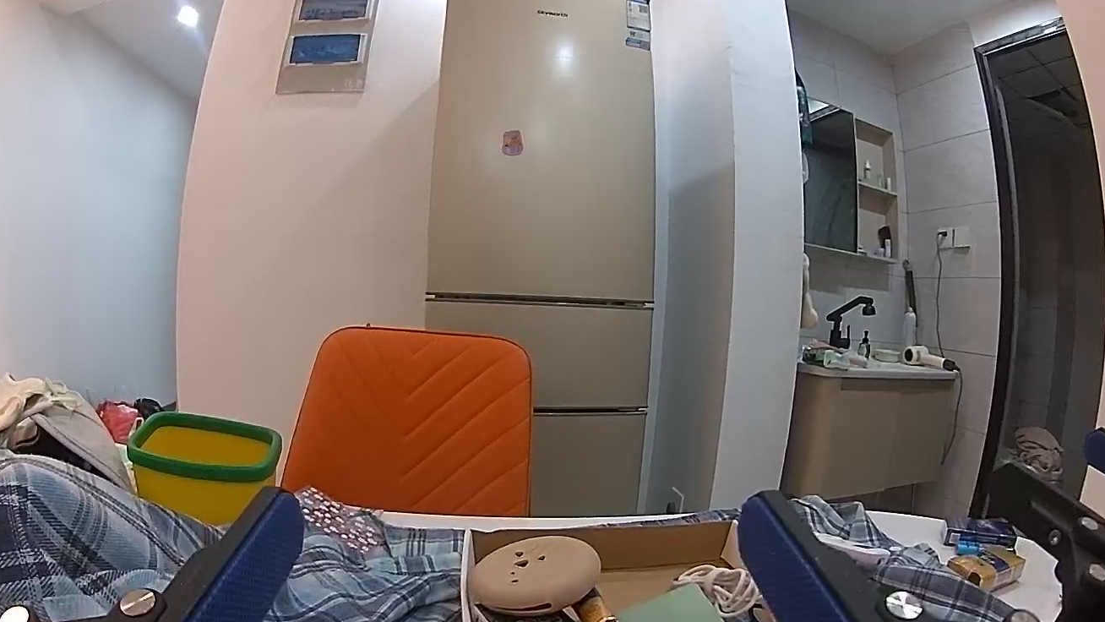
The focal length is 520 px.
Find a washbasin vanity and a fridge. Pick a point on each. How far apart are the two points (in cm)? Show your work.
Washbasin vanity: pixel (873, 427), depth ≈ 133.3 cm
Fridge: pixel (544, 133), depth ≈ 110.8 cm
Gap in the image plane ≈ 128.8 cm
Depth gap = 133.3 - 110.8 = 22.5 cm
Straight-line distance = √(gap in the image plane² + depth gap²) = √(128.8² + 22.5²) = 130.8 cm
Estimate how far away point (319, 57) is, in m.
1.493
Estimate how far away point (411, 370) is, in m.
0.728
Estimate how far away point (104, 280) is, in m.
2.344
